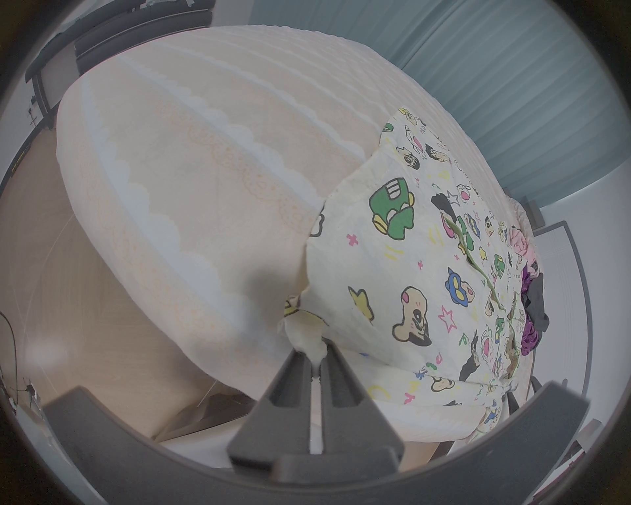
The surface at <455, 182> and the surface at <178, 137> are 38 centimeters apart.
Measured in 3D, the distance from the surface at <433, 331> to the surface at <335, 114> is 22 centimeters.
The z-distance from the camera to the surface at <283, 116> is 12 centimeters.
Along the camera's viewing axis, the surface at <455, 182> is 24 centimeters out.
The surface at <240, 294> appears at a camera distance of 8 centimeters.
Of the two, the surface at <335, 114> and the surface at <178, 137>, the farther is the surface at <335, 114>.
